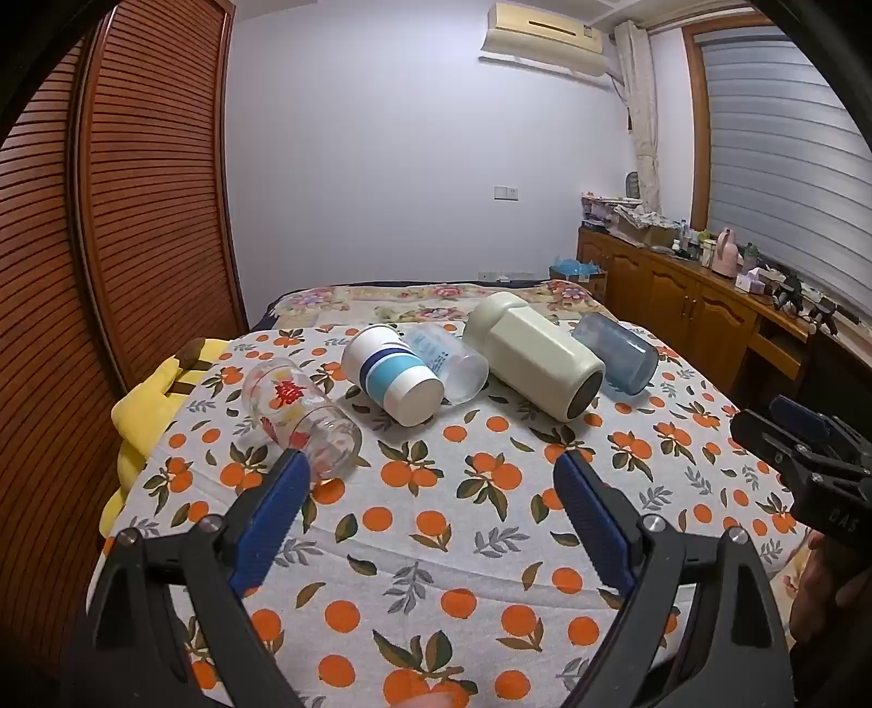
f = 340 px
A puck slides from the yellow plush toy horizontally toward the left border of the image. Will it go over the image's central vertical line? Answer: No.
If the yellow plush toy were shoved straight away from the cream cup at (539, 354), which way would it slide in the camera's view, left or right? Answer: Left.
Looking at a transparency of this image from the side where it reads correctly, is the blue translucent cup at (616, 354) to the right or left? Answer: Right.
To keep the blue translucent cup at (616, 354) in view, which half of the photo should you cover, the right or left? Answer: Left.
